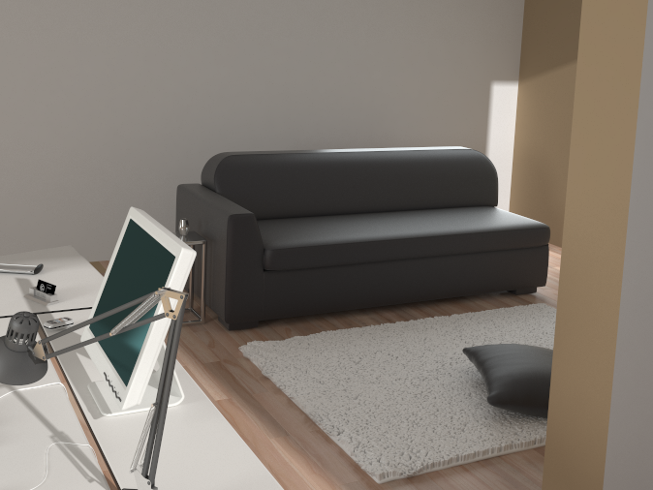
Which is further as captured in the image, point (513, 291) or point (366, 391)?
point (513, 291)

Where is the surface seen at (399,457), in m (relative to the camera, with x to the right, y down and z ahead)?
(0.28, 0.80, 3.35)

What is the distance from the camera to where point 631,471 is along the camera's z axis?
8.74 ft

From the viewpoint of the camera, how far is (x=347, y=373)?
13.5 feet

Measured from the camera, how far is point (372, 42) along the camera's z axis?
640cm

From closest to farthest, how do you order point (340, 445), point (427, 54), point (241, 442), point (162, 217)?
1. point (241, 442)
2. point (340, 445)
3. point (162, 217)
4. point (427, 54)

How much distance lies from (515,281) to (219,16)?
2.68m

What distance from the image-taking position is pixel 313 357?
4.27 meters

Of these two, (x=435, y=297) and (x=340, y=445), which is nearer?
(x=340, y=445)

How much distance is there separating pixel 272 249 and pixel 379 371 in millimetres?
906

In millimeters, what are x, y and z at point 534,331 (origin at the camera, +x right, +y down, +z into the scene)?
(1144, 471, 4788)

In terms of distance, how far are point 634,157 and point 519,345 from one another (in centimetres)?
181

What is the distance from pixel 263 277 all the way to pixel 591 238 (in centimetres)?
237

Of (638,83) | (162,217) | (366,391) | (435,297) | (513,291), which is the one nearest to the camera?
(638,83)

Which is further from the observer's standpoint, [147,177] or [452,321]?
[147,177]

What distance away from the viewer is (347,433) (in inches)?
139

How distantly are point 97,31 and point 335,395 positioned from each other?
3.03 metres

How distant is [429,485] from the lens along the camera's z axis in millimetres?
3226

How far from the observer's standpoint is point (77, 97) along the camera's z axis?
552 centimetres

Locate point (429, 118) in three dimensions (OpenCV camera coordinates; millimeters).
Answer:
(832, -1016, 6800)

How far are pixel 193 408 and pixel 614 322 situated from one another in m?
1.23

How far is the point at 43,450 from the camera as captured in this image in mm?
1902

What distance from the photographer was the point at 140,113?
5.73 metres
